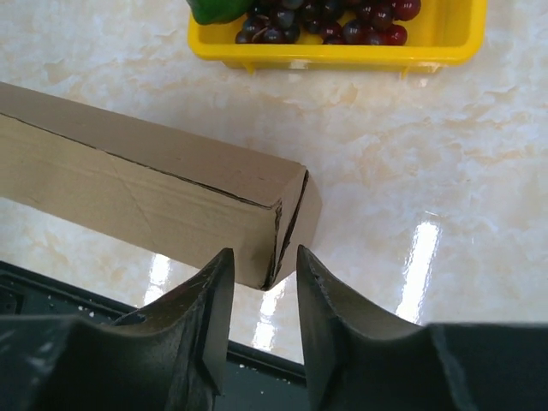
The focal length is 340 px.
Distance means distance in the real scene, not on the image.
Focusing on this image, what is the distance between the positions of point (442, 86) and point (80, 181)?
0.319 m

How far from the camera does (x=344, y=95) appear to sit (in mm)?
338

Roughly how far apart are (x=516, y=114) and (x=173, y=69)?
0.351 m

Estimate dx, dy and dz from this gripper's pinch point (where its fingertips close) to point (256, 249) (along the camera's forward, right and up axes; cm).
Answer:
(1.1, -0.5, 0.1)

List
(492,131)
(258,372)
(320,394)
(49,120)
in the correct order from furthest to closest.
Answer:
(258,372) > (492,131) > (49,120) > (320,394)

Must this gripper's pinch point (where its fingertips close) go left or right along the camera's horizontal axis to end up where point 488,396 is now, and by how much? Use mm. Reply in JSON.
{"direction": "right", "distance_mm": 23}

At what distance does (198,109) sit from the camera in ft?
1.207

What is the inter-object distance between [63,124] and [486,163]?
0.342 m

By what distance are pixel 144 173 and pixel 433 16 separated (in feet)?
1.038

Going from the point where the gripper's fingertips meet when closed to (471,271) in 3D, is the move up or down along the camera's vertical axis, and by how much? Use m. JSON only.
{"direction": "down", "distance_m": 0.039}

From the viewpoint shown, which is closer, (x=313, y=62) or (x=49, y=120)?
(x=49, y=120)

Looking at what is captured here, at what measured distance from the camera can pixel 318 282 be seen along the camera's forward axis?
10.1 cm

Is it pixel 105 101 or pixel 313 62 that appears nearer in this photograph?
pixel 313 62

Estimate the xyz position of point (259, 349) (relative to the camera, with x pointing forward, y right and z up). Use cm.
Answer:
(35.1, -1.5, -14.8)

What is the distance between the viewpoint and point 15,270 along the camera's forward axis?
0.412 m

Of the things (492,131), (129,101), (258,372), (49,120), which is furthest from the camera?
(129,101)

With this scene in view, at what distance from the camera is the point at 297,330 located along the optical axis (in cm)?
34.3

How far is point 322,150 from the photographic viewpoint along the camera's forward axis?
1.120 feet

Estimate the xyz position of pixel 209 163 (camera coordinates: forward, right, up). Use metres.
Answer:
(0.174, -0.034, 0.023)

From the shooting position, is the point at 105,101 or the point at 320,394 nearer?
the point at 320,394

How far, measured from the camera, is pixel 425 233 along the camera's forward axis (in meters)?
0.321

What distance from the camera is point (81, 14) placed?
1.309ft

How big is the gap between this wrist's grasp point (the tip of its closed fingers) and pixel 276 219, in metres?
0.016

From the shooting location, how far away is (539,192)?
0.993 ft

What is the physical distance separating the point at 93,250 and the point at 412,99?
1.264 feet

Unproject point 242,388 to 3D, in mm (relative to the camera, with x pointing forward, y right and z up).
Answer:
(350, -33, -189)

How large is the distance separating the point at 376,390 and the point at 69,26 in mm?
504
